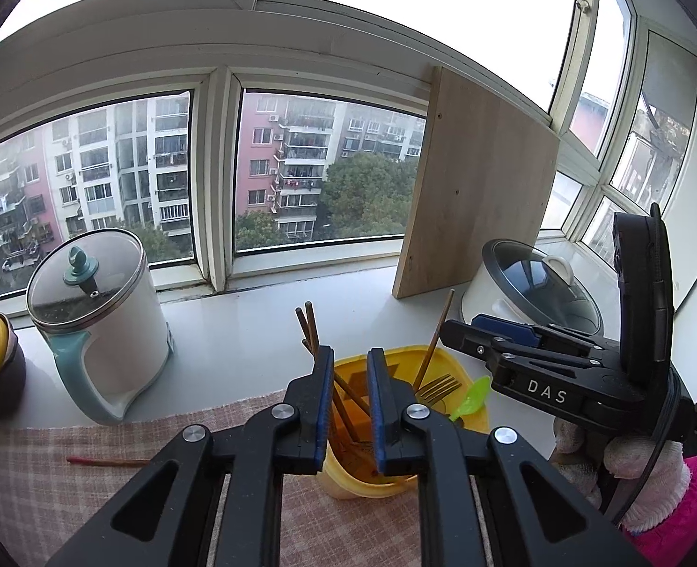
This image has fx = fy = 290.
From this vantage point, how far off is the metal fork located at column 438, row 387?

Around 248 mm

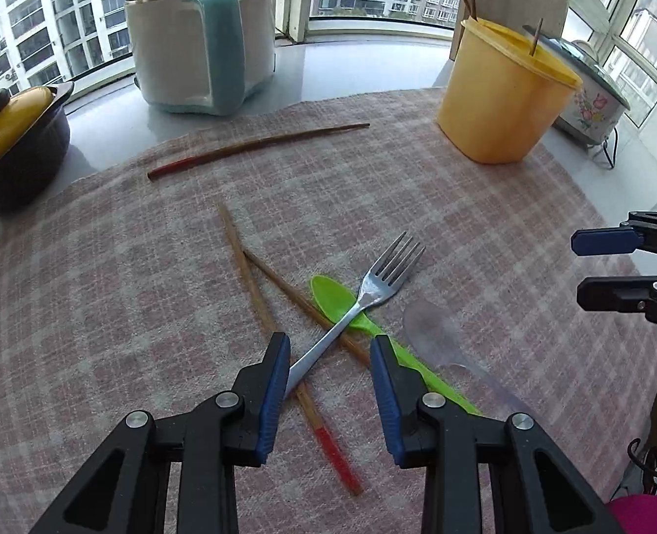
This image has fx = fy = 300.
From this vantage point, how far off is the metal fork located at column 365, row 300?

Around 196 mm

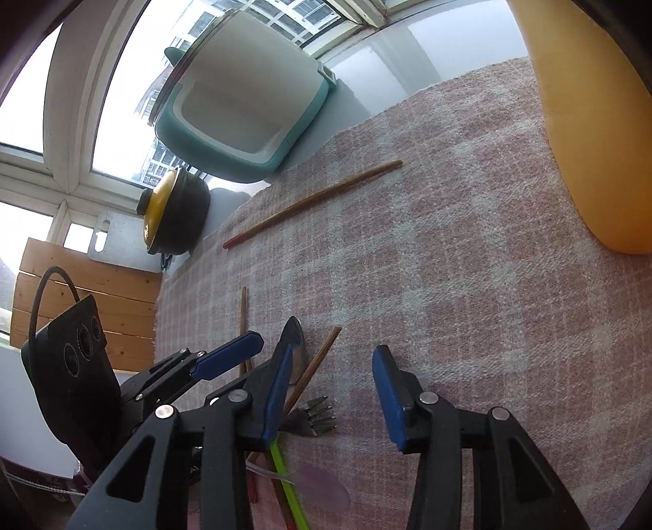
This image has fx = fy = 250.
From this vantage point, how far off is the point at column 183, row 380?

Around 154 mm

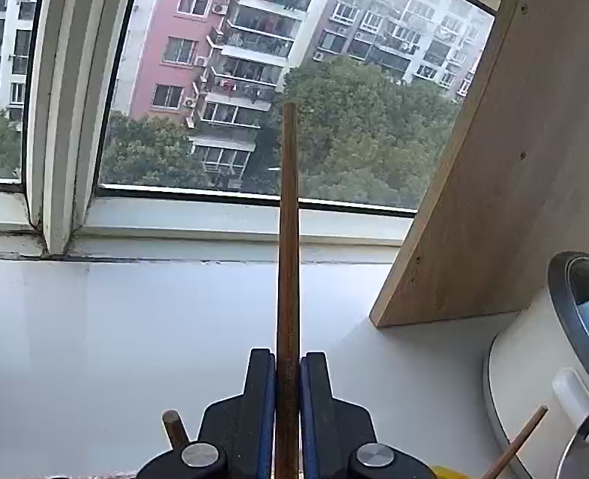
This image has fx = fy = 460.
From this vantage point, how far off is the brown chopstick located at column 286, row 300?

Around 136 mm

